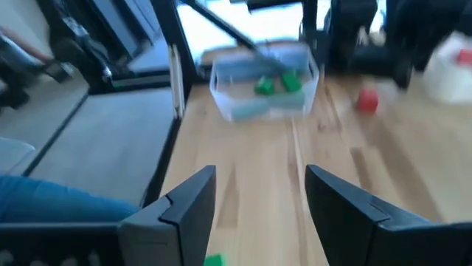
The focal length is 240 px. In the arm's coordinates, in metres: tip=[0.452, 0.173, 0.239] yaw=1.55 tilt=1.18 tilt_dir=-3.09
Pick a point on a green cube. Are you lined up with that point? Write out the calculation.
Green cube: at (290, 81)
Where the gripper would land if lowered vertically: below the image
Gap right in the image ≈ 0.064 m
Gap up in the image ≈ 0.386 m
Image right, in the arm's axes = (cos(yaw), sin(yaw)) = (cos(1.55), sin(1.55)) = (0.021, 1.000)
Image up, in the arm's axes = (-sin(yaw), cos(yaw)) = (-1.000, 0.021)
Move = gap right × image right + gap up × image up = 0.064 × (0.021, 1.000) + 0.386 × (-1.000, 0.021) = (-0.385, 0.072) m
Target = tip + move = (0.452, 0.173) + (-0.385, 0.072) = (0.067, 0.245) m
Distance to move = √((-0.385)² + 0.072²) = 0.392 m
Lined up (within 0.02 m)? 0.392 ≥ 0.02, so no
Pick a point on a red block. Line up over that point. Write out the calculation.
Red block: at (367, 102)
Where the gripper would land if lowered vertically: below the image
Gap right in the image ≈ 0.191 m
Gap up in the image ≈ 0.293 m
Image right, in the arm's axes = (cos(yaw), sin(yaw)) = (cos(1.55), sin(1.55)) = (0.021, 1.000)
Image up, in the arm's axes = (-sin(yaw), cos(yaw)) = (-1.000, 0.021)
Move = gap right × image right + gap up × image up = 0.191 × (0.021, 1.000) + 0.293 × (-1.000, 0.021) = (-0.289, 0.197) m
Target = tip + move = (0.452, 0.173) + (-0.289, 0.197) = (0.163, 0.370) m
Distance to move = √((-0.289)² + 0.197²) = 0.350 m
Lined up before the move (within 0.02 m)? 0.350 ≥ 0.02, so no
